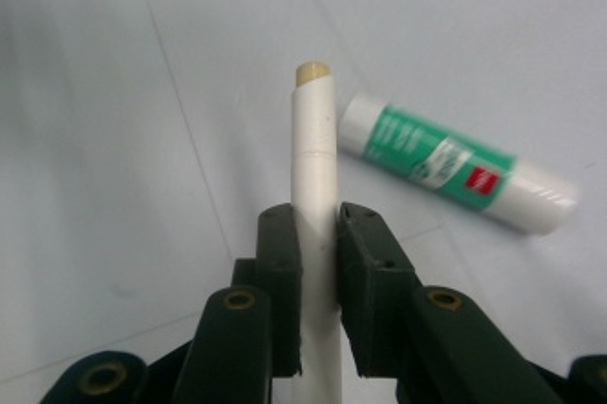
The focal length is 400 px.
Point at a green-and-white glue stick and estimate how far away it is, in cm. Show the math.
Position in the image: (474, 174)
Endpoints: (344, 115), (567, 215)
Span in the image = √((567 - 344)² + (215 - 115)²) = 244 px
Physical span ≈ 9.6 cm
Distance = focal length · physical span / span in the image = 400 · 9.6 / 244 = 15.7 cm
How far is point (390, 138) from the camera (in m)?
0.167
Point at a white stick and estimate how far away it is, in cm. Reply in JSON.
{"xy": [315, 176], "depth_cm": 10.4}
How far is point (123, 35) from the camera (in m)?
0.223
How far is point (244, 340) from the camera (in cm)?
6.1
